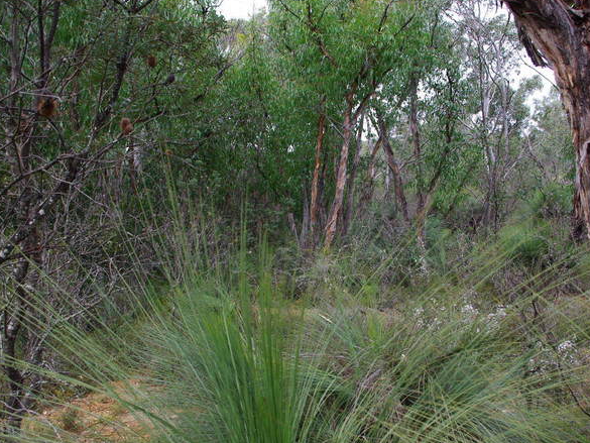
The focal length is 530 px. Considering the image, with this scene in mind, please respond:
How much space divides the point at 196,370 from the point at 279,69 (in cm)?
901

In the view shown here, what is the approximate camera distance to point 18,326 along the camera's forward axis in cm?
245

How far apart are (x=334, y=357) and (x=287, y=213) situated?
8761 millimetres

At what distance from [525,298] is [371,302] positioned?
110 cm

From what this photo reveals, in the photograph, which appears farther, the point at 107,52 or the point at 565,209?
the point at 565,209

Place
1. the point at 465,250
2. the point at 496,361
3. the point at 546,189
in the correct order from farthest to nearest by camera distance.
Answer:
the point at 546,189 > the point at 465,250 > the point at 496,361

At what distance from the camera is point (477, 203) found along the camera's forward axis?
13669 mm

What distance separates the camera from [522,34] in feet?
8.39

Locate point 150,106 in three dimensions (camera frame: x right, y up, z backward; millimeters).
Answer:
(-1409, 1126, -5330)

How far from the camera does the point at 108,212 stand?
2.50 meters

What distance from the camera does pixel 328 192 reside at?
11717 millimetres

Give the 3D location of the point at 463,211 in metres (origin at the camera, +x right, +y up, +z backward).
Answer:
(4.27, 0.25, -13.35)

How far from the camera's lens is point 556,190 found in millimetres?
8376

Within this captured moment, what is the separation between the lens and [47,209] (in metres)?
2.58

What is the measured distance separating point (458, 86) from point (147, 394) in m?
10.3

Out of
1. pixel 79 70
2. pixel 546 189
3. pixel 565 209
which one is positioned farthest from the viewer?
pixel 546 189

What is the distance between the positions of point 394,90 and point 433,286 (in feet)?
27.5

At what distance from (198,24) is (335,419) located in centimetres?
425

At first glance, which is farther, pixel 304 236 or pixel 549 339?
pixel 304 236

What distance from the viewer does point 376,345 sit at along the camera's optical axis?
221cm

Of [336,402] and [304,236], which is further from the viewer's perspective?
[304,236]

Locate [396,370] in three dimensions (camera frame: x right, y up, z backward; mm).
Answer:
(413, -604, -2134)

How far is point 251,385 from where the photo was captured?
1.49 meters
